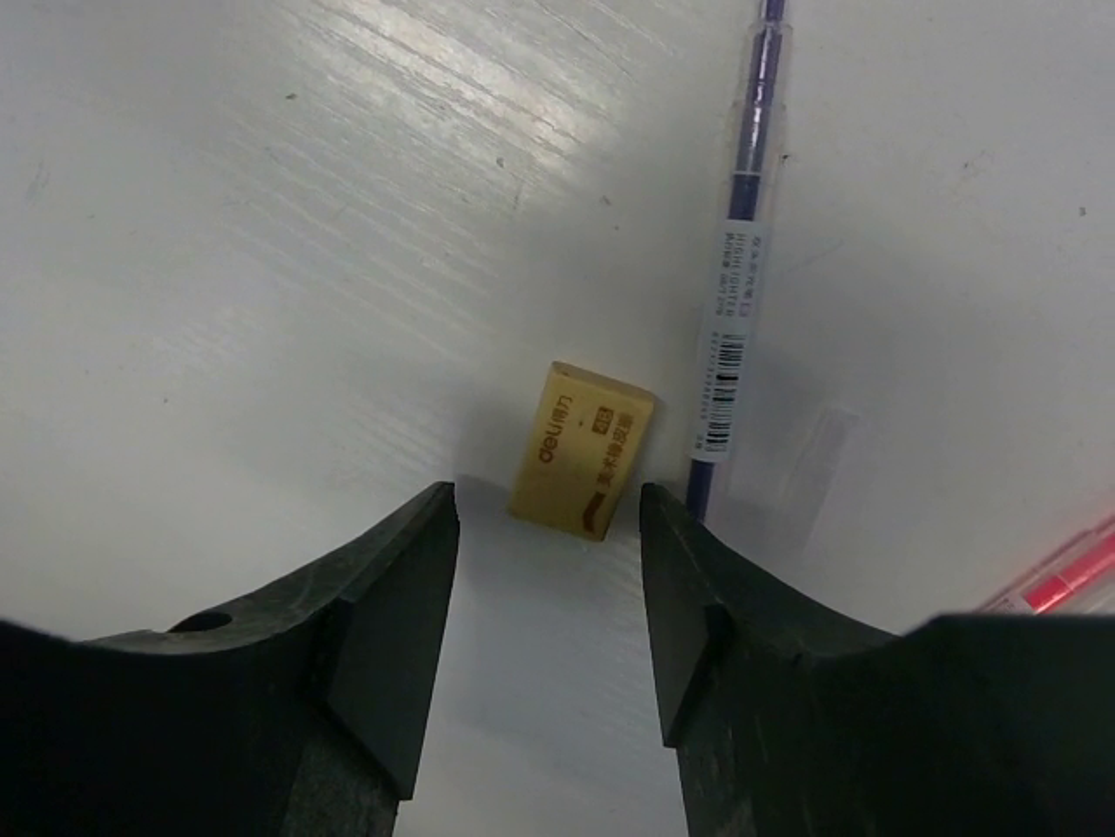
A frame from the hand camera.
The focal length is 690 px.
<question>Planning a pinch grasp on the yellow-brown block at (582,449): how wide is it? (in centimeters)</question>
<answer>About 2.3 centimetres, judging by the image.</answer>
<question>how long the yellow-brown block at (582,449) is? (in centimeters)</question>
<answer>3.4 centimetres or so.</answer>
<question>How far apart, point to point, are the pink-red pen at (1067,567) and the thin pen at (732,297)? (in centimeters)</question>
<answer>approx 9.9 centimetres</answer>
